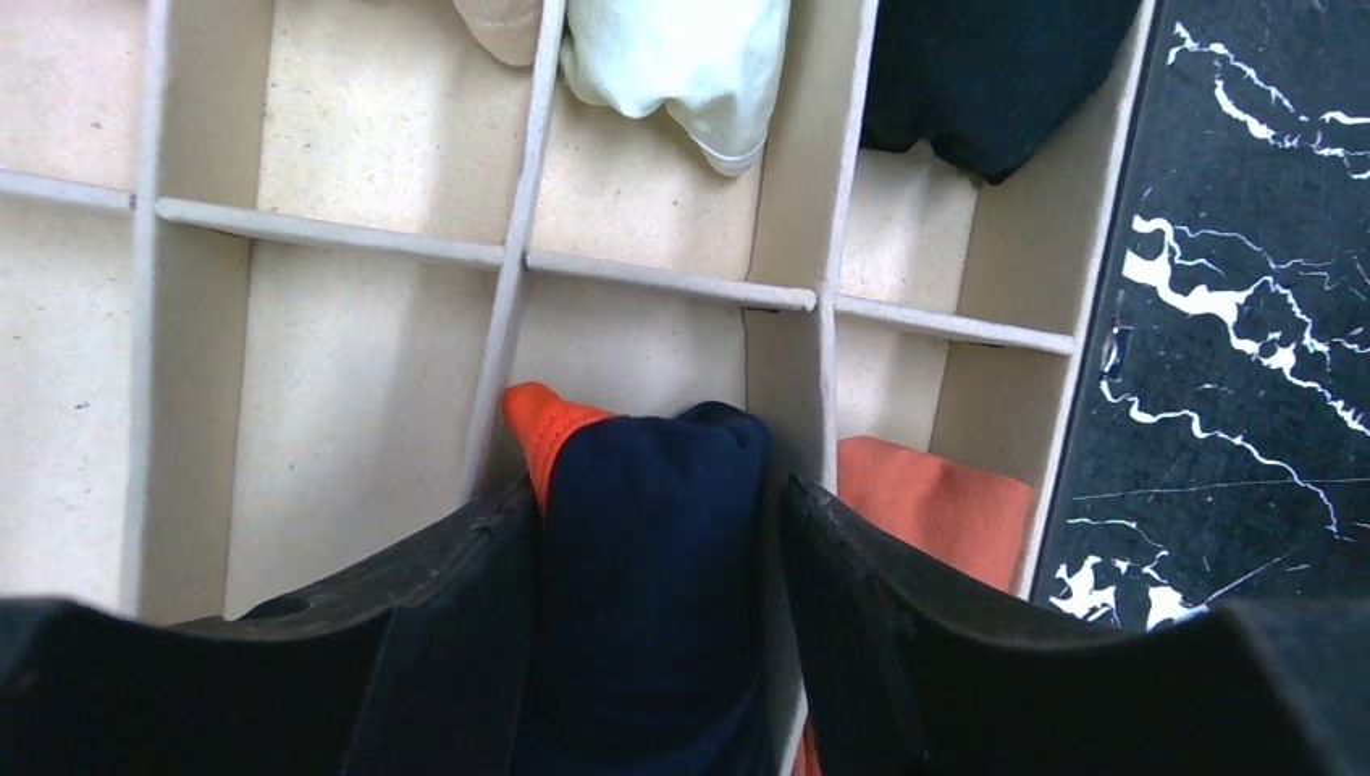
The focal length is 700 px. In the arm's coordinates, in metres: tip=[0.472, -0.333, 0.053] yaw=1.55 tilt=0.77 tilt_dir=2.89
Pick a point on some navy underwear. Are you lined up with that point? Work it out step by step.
Navy underwear: pixel (655, 607)
Where the gripper would land, going straight down: (660, 477)
Gap right in the picture ≈ -0.007 m
Gap up in the picture ≈ -0.017 m
Picture right, in the arm's axes = (cos(yaw), sin(yaw)) = (cos(1.55), sin(1.55)) = (0.021, 1.000)
Picture up, in the arm's axes = (-sin(yaw), cos(yaw)) = (-1.000, 0.021)
Move = gap right · picture right + gap up · picture up = -0.007 · (0.021, 1.000) + (-0.017) · (-1.000, 0.021) = (0.017, -0.007) m
Target = tip + move = (0.472, -0.333) + (0.017, -0.007) = (0.489, -0.340) m
Distance to move = √(0.017² + (-0.007)²) = 0.018 m
Lined up (within 0.02 m)? 0.018 < 0.02, so yes
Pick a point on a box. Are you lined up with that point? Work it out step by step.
Box: pixel (679, 286)
Where the gripper would land, going straight down: (660, 477)
Gap right in the picture ≈ 0.001 m
Gap up in the picture ≈ 0.040 m
Picture right, in the arm's axes = (cos(yaw), sin(yaw)) = (cos(1.55), sin(1.55)) = (0.021, 1.000)
Picture up, in the arm's axes = (-sin(yaw), cos(yaw)) = (-1.000, 0.021)
Move = gap right · picture right + gap up · picture up = 0.001 · (0.021, 1.000) + 0.040 · (-1.000, 0.021) = (-0.040, 0.002) m
Target = tip + move = (0.472, -0.333) + (-0.040, 0.002) = (0.432, -0.331) m
Distance to move = √((-0.040)² + 0.002²) = 0.040 m
Lined up (within 0.02 m)? 0.040 ≥ 0.02, so no
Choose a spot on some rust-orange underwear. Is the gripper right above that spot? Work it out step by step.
Rust-orange underwear: pixel (937, 510)
Where the gripper would land, going straight down: (660, 477)
Gap right in the picture ≈ 0.054 m
Gap up in the picture ≈ -0.005 m
Picture right, in the arm's axes = (cos(yaw), sin(yaw)) = (cos(1.55), sin(1.55)) = (0.021, 1.000)
Picture up, in the arm's axes = (-sin(yaw), cos(yaw)) = (-1.000, 0.021)
Move = gap right · picture right + gap up · picture up = 0.054 · (0.021, 1.000) + (-0.005) · (-1.000, 0.021) = (0.006, 0.054) m
Target = tip + move = (0.472, -0.333) + (0.006, 0.054) = (0.478, -0.279) m
Distance to move = √(0.006² + 0.054²) = 0.054 m
Lined up (within 0.02 m)? 0.054 ≥ 0.02, so no
